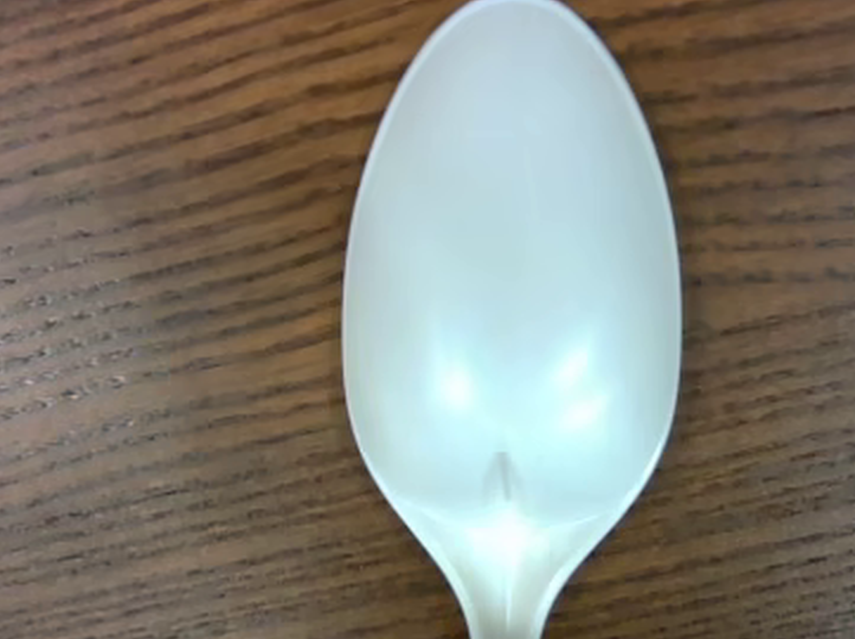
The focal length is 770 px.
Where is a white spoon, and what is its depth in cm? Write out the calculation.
Pixel: (515, 266)
Endpoints: (354, 423), (669, 423)
Span in the image = 669 - 354 = 315 px
Actual span: about 3.5 cm
Distance = focal length * actual span / span in the image = 770 * 3.5 / 315 = 8.6 cm
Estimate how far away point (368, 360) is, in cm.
8.5
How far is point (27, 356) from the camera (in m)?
0.088
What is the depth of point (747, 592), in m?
0.094
